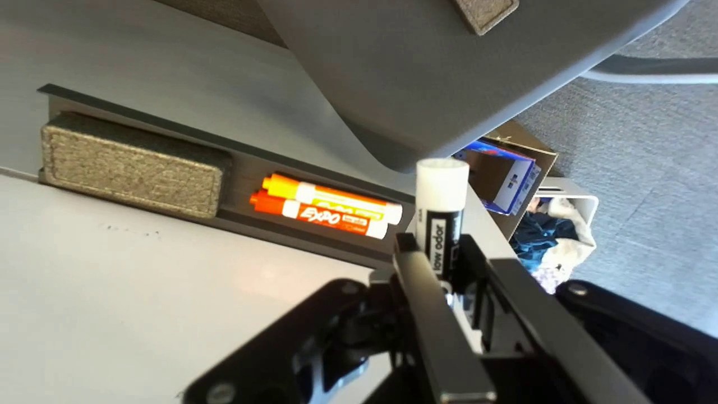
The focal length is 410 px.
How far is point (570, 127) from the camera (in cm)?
134.8
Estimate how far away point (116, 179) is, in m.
0.315
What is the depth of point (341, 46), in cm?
45.6
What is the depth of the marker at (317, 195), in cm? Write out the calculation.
Physical span: about 12.2 cm
Edge pixels: (262, 182), (401, 216)
Apparent span = sqrt((401 - 262)^2 + (216 - 182)^2) = 143 px
Depth = focal length * physical span / apparent span = 410 * 12.2 / 143 = 35.0 cm
